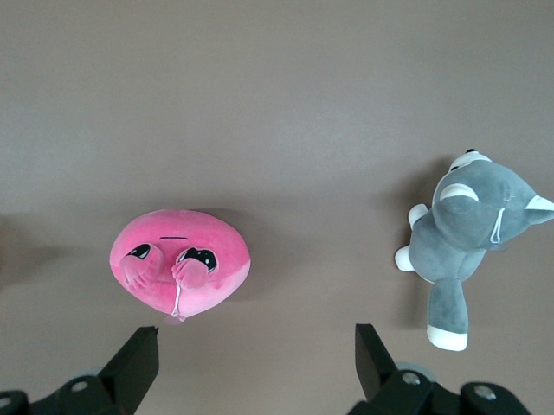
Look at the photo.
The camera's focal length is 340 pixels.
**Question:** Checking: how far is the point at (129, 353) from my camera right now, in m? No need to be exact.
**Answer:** 0.12 meters

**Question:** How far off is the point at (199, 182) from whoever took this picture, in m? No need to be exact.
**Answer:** 0.53 meters

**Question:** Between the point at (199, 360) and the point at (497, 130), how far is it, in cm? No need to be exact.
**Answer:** 62 centimeters

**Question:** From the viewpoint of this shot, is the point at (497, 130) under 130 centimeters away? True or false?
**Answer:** True

